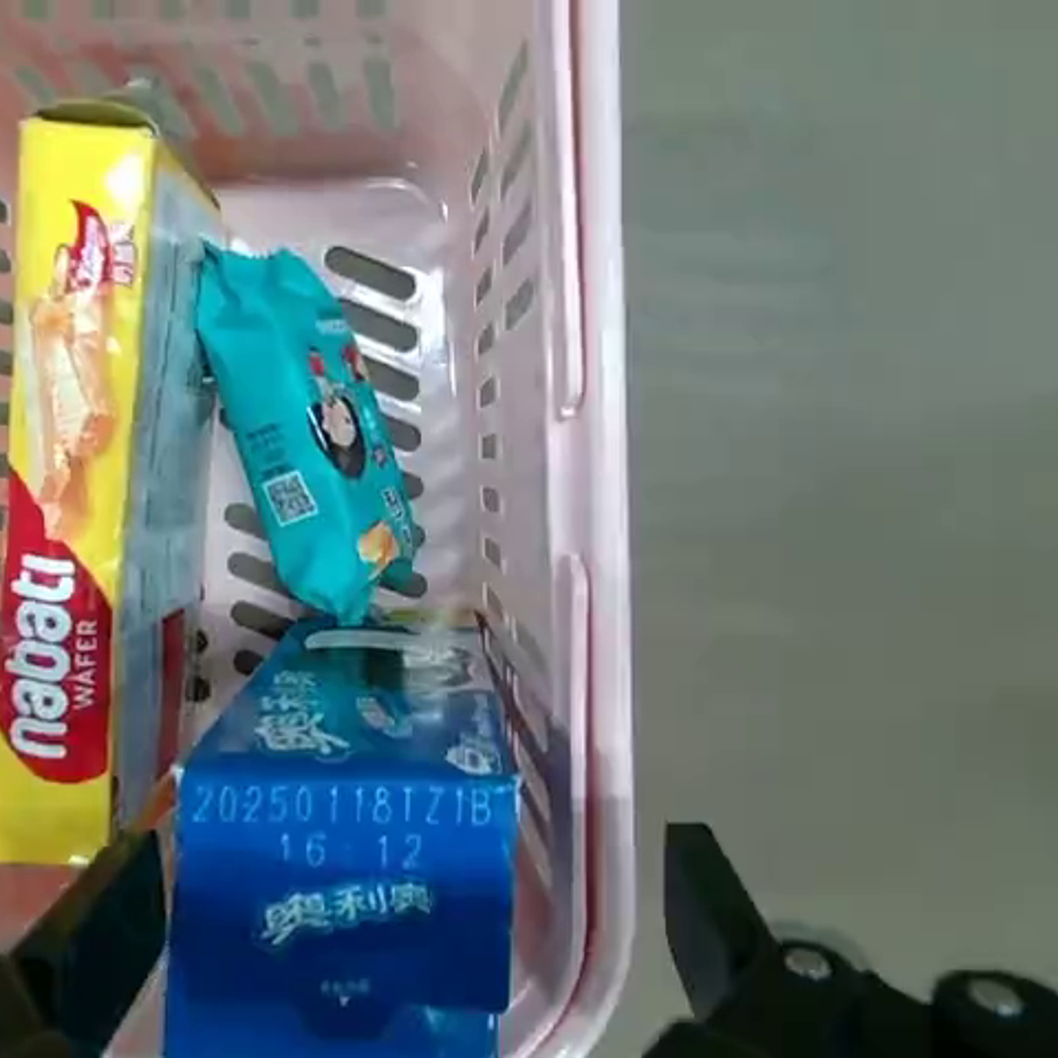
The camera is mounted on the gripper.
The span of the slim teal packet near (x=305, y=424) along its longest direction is 11.9cm.
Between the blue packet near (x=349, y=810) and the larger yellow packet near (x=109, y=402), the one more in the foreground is the blue packet.
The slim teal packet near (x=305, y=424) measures 4.9cm across.
